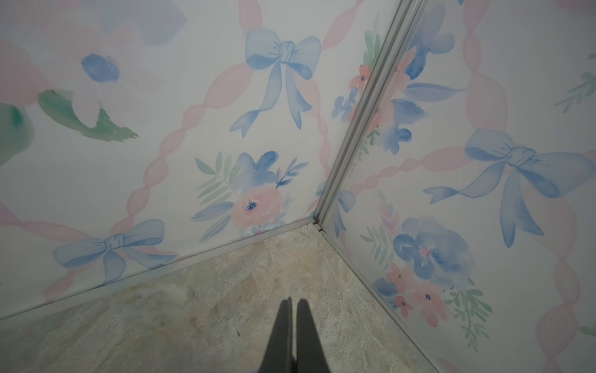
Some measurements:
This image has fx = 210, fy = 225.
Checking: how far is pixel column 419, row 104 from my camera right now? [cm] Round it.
about 43cm
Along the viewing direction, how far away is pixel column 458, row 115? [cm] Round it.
about 38cm
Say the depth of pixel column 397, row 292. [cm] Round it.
about 53cm
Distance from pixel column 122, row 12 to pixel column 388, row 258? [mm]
about 631mm
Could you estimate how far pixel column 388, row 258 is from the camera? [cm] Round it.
about 54cm
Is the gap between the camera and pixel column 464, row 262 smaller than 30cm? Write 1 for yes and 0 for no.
0
